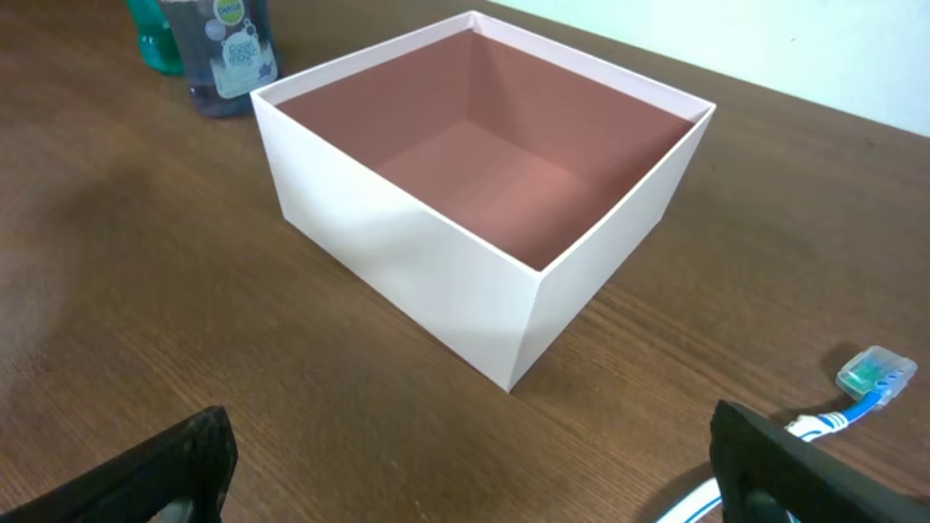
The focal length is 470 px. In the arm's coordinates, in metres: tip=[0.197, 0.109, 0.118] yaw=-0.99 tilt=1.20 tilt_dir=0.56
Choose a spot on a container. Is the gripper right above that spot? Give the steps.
Container: pixel (480, 154)
Where the gripper would land: below the image
Offset right in the image ≈ 0.022 m
Offset up in the image ≈ 0.292 m
Image right, in the arm's axes = (cos(yaw), sin(yaw)) = (cos(-0.99), sin(-0.99)) = (0.549, -0.836)
Image up, in the arm's axes = (-sin(yaw), cos(yaw)) = (0.836, 0.549)
Move = offset right × image right + offset up × image up = 0.022 × (0.549, -0.836) + 0.292 × (0.836, 0.549) = (0.256, 0.142) m
Target = tip + move = (0.197, 0.109) + (0.256, 0.142) = (0.453, 0.251) m
Length of the move = √(0.256² + 0.142²) = 0.293 m
Lined up (within 0.02 m)? 0.293 ≥ 0.02, so no
